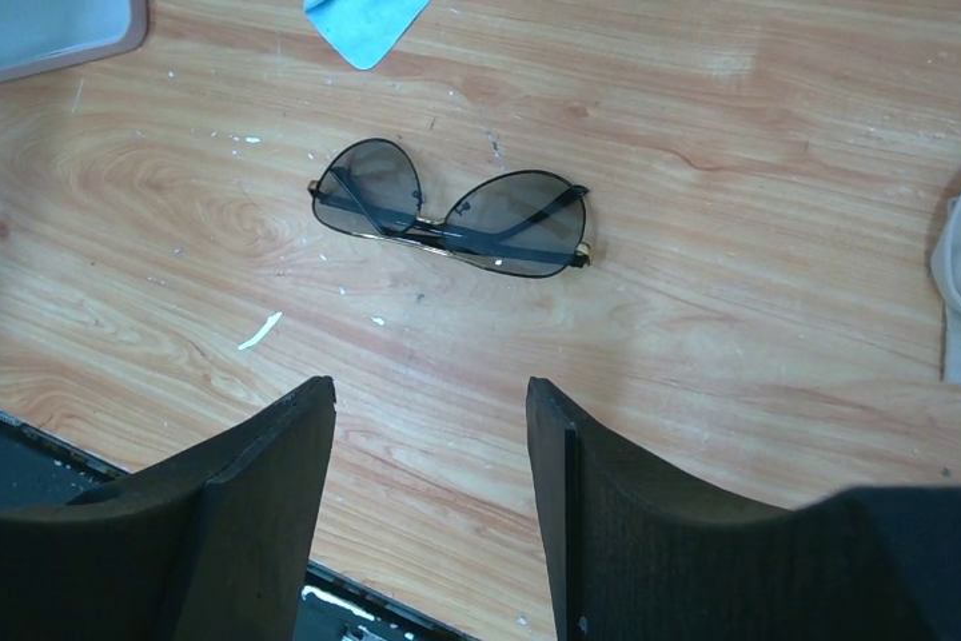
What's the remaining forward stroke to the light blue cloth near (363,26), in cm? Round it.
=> roughly 22 centimetres
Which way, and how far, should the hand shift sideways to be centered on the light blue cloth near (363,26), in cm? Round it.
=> 4 centimetres to the left
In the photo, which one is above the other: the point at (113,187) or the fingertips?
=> the point at (113,187)
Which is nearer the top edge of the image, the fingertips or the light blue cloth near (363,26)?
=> the light blue cloth near (363,26)
